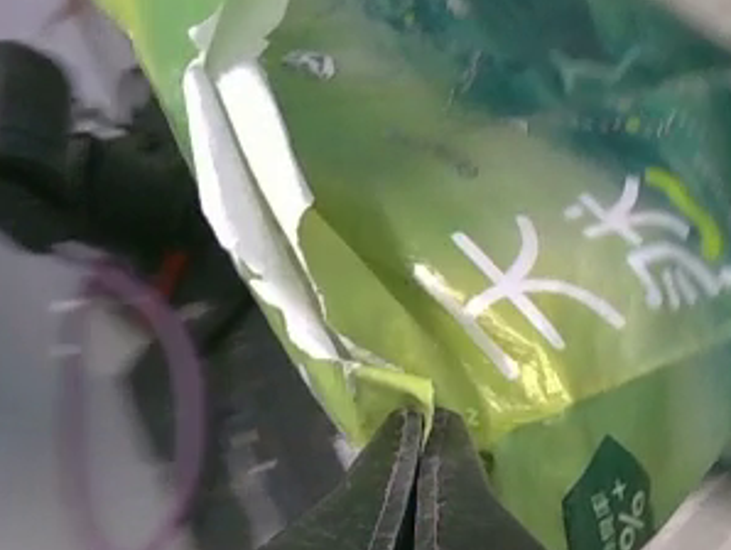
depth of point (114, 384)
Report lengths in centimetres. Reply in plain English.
I'd say 57.6 centimetres.
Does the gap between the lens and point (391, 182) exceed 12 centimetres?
yes
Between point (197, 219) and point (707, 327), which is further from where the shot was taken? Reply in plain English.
Point (197, 219) is the more distant one.
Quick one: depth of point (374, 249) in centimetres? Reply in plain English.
The depth is 16.0 centimetres.
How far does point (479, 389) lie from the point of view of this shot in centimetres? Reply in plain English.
15.1 centimetres.
